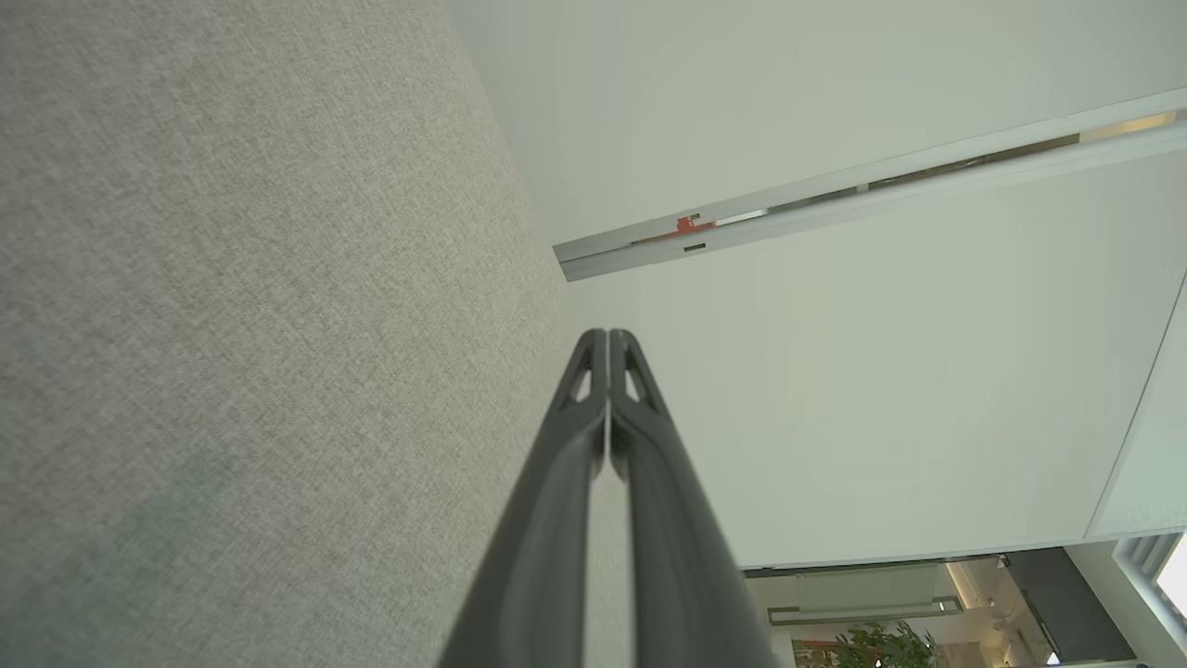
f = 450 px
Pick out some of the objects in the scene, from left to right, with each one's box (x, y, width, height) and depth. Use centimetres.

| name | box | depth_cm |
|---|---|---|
| gray fabric panel | [0, 0, 573, 666] | 15.7 |
| white panel | [451, 0, 736, 243] | 64.7 |
| white panel | [570, 152, 617, 414] | 80.1 |

